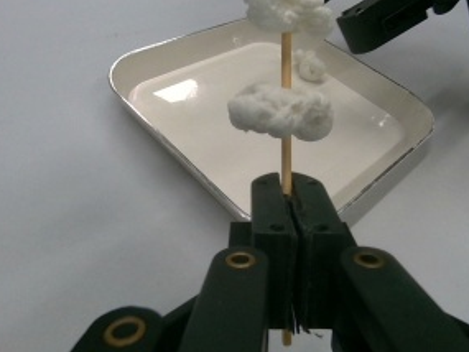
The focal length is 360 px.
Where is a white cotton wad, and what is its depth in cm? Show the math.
Position in the image: (273, 111)
Endpoints: (276, 137), (284, 90)
Size in the image = √((284 − 276)² + (137 − 90)²) = 48 px
Real size ≈ 1.3 cm
Depth = focal length × real size / size in the image = 360 × 1.3 / 48 = 9.8 cm
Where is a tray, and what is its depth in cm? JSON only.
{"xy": [175, 79], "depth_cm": 22.5}
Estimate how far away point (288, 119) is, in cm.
9.2
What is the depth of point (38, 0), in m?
0.27
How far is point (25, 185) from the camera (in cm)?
16.2
